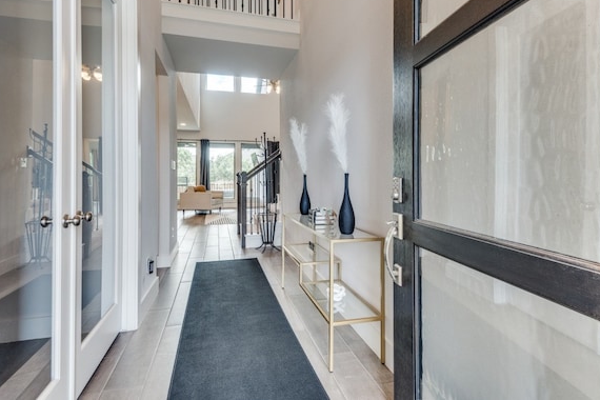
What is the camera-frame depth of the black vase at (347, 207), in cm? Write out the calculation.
Opposite edges: (346, 172), (346, 235)
Actual size parallel to the image plane ≈ 39.5 cm
Size in pixels = 235 - 172 = 63 px
Focal length ≈ 310 px
Depth = focal length * actual size / size in pixels = 310 * 39.5 / 63 = 194.4 cm
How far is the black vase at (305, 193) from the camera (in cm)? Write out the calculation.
Opposite edges: (304, 174), (304, 215)
Actual size parallel to the image plane ≈ 37.5 cm
Size in pixels = 215 - 174 = 41 px
Depth = focal length * actual size / size in pixels = 310 * 37.5 / 41 = 283.5 cm
